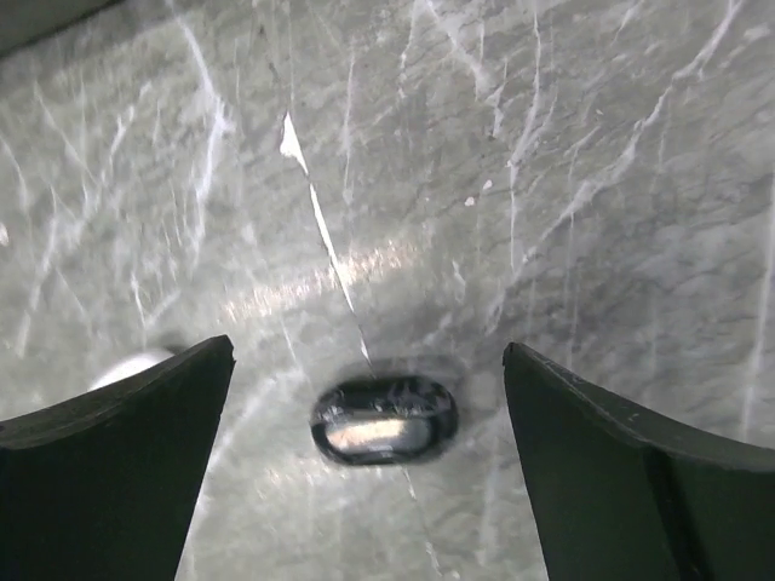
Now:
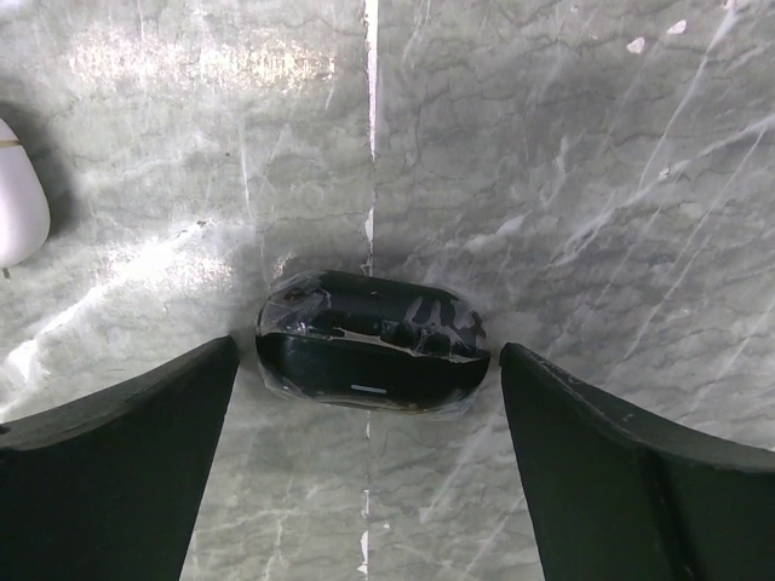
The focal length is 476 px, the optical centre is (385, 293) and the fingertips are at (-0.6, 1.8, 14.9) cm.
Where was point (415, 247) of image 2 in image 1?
[394, 353]
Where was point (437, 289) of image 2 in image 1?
[414, 375]
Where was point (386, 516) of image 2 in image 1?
[452, 564]
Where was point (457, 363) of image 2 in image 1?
[427, 416]
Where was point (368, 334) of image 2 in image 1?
[368, 410]
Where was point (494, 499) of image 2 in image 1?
[530, 529]
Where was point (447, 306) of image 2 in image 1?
[413, 383]
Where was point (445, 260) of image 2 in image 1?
[415, 355]
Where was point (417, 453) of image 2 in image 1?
[453, 501]
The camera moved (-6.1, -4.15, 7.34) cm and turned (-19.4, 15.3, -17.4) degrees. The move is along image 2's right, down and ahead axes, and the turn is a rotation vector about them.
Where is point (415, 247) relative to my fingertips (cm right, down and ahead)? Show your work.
Match in image 1: (394, 353)
Lens distortion: small
Without the rotation = (394, 353) rotated by (19.4, -15.3, 17.4) degrees = (270, 170)
Parallax in x = 270 − 415 = -145 px
Pixels from centre = 270 − 385 = -115 px
Depth = (focal length × move right − pixels from centre × move ahead) ÷ parallax = (476 × (-6.1) − (-115) × 7.34) ÷ (-145) = (-2903.6 − (-844.1)) ÷ (-145) = -2059.5 ÷ (-145) = 14.2 cm
Right of the camera = (x − centre x) × depth ÷ focal length = (415 − 385) × 14.2 ÷ 476 = 0.9 cm
Down from the camera = (y − centre y) × depth ÷ focal length = (247 − 293) × 14.2 ÷ 476 = -1.4 cm
Offset = (right, down, depth) − fingertips = (0.9, -1.4, 14.2) − (-0.6, 1.8, 14.9) = (1.5, -3.2, -0.7) cm
If I closed now, would that point be between the fingertips? no
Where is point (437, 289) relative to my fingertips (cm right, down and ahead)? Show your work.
Match in image 1: (414, 375)
Lens distortion: small
Without the rotation = (414, 375) rotated by (19.4, -15.3, 17.4) degrees = (285, 199)
Parallax in x = 285 − 437 = -152 px
Pixels from centre = 285 − 385 = -100 px
Depth = (focal length × move right − pixels from centre × move ahead) ÷ parallax = (476 × (-6.1) − (-100) × 7.34) ÷ (-152) = (-2903.6 − (-734)) ÷ (-152) = -2169.6 ÷ (-152) = 14.3 cm
Right of the camera = (x − centre x) × depth ÷ focal length = (437 − 385) × 14.3 ÷ 476 = 1.6 cm
Down from the camera = (y − centre y) × depth ÷ focal length = (289 − 293) × 14.3 ÷ 476 = -0.1 cm
Offset = (right, down, depth) − fingertips = (1.6, -0.1, 14.3) − (-0.6, 1.8, 14.9) = (2.2, -1.9, -0.6) cm
If I closed now, would that point be between the fingertips? maybe
